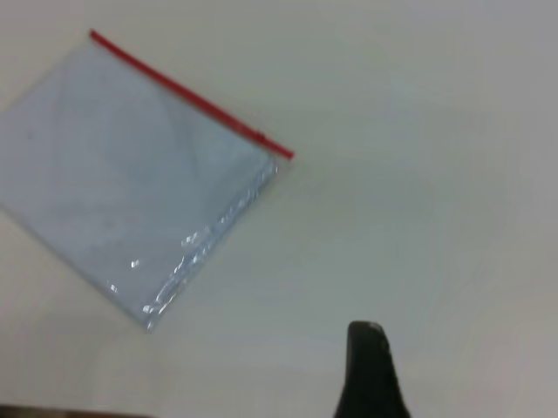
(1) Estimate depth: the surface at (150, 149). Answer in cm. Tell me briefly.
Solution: Along the camera's viewing axis, the surface at (150, 149) is 58.2 cm out.
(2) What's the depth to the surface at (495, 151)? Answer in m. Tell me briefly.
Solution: The distance from the camera to the surface at (495, 151) is 0.549 m.
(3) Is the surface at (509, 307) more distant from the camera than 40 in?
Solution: no
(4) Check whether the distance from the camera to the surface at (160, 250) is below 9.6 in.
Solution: no
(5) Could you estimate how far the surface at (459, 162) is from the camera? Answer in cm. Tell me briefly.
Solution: Measured from the camera, the surface at (459, 162) is 54.7 cm away.
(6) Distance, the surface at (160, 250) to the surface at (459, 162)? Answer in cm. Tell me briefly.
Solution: Measured in 3D, the distance from the surface at (160, 250) to the surface at (459, 162) is 31.7 cm.
